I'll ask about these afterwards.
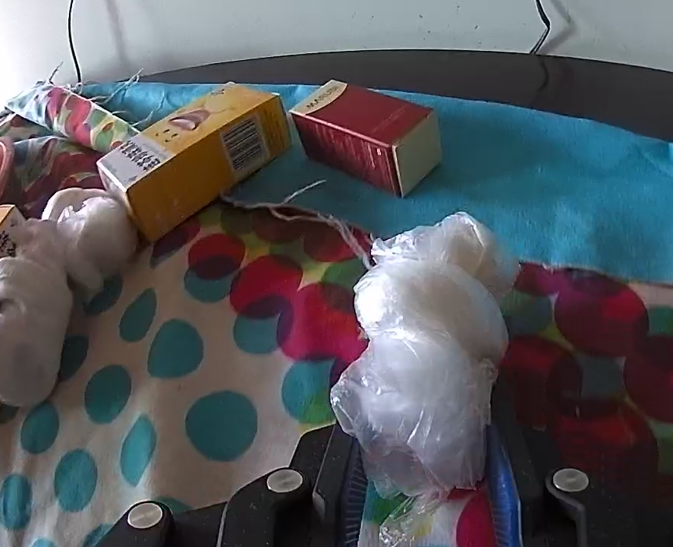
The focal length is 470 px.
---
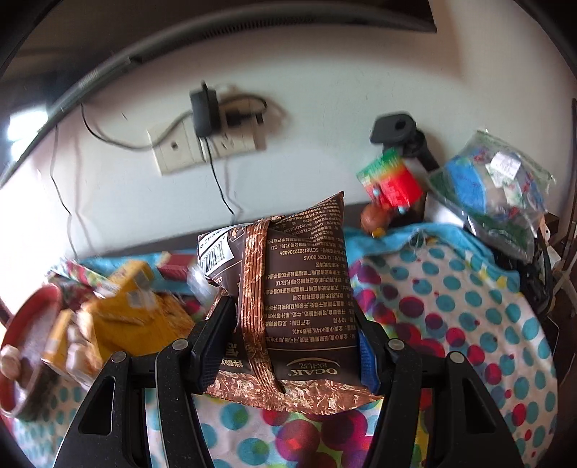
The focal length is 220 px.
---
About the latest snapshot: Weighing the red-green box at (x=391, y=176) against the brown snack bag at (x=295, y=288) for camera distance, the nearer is the brown snack bag.
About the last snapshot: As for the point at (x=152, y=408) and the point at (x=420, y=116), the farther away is the point at (x=420, y=116).
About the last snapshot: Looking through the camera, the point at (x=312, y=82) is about 26.9 centimetres away.
